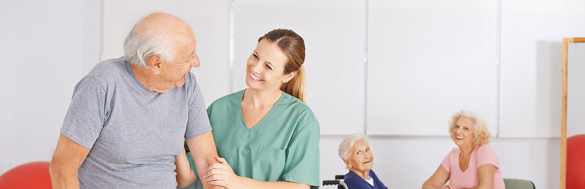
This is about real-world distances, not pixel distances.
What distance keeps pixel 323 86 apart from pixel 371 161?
40.2 inches

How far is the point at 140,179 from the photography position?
1388mm

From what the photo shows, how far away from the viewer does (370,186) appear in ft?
9.16

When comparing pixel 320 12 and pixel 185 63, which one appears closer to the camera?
pixel 185 63

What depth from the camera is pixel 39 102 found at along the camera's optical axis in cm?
377

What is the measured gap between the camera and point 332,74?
375 centimetres

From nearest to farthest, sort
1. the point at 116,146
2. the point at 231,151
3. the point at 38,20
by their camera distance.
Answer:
the point at 116,146
the point at 231,151
the point at 38,20

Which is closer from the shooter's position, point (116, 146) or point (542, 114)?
point (116, 146)

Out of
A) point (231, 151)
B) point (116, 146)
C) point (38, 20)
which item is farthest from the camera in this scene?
point (38, 20)

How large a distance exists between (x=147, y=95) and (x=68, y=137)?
27 centimetres

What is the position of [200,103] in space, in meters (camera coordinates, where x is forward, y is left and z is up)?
(1.55, 0.34, -0.03)

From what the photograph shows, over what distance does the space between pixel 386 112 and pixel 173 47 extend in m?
2.80

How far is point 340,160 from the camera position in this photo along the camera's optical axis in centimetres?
381

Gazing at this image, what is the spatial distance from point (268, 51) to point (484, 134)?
6.71ft

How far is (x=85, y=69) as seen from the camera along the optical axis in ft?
12.5

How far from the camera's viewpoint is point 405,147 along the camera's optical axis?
3826 millimetres

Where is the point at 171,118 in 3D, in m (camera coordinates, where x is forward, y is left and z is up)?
(1.43, 0.42, -0.08)

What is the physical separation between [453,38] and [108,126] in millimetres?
3299

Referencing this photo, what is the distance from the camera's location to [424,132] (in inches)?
150

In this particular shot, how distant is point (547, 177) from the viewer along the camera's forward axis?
12.7 feet

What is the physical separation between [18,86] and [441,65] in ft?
12.6

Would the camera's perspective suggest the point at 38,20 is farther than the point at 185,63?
Yes

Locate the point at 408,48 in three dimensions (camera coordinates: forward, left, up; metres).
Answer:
(3.77, -1.06, 0.42)
